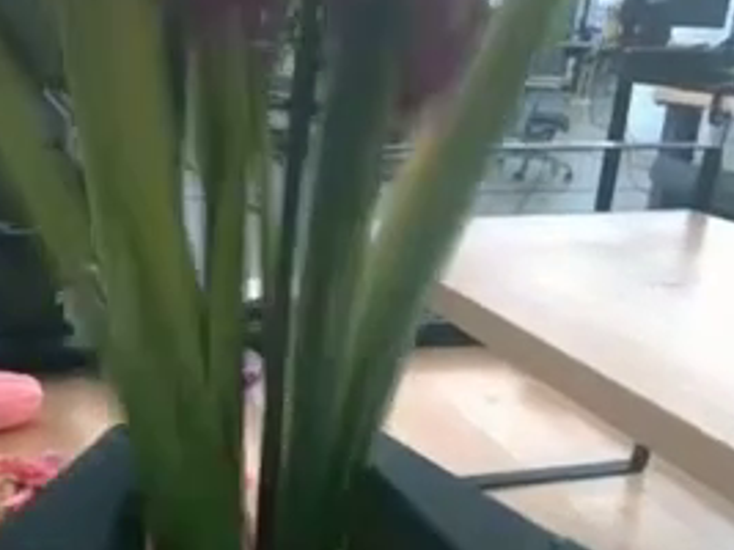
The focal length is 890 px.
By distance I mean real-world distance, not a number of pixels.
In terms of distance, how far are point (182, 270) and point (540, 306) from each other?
231mm

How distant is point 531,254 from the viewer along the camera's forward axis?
14.40 inches

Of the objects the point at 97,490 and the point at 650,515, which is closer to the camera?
the point at 97,490

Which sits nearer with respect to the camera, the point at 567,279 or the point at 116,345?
the point at 116,345

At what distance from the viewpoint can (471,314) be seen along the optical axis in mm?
305

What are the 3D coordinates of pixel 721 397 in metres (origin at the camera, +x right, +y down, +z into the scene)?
(0.083, 0.030, 0.235)

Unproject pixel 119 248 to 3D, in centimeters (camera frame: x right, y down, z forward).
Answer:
(-2.3, -0.2, 8.1)

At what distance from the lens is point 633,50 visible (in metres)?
4.07

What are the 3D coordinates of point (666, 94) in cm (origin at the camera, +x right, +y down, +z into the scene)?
(116.6, -71.5, 395.4)

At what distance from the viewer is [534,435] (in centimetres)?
55.0

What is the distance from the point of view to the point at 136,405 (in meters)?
0.08

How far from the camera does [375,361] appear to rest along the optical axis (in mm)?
89

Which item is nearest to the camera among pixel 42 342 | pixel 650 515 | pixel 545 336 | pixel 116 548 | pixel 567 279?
pixel 116 548

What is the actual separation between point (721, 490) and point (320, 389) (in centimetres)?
15.8

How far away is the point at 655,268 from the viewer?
351mm

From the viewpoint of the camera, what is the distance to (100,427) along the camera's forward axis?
495 millimetres

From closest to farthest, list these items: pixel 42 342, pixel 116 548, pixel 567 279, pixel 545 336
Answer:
pixel 116 548 < pixel 545 336 < pixel 567 279 < pixel 42 342

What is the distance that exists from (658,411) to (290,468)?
165 millimetres

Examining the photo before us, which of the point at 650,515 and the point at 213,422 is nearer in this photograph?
the point at 213,422

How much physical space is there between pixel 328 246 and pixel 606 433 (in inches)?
19.81

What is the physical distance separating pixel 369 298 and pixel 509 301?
0.726 ft

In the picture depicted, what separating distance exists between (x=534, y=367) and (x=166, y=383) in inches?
8.11

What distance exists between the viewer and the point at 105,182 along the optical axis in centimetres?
8.0
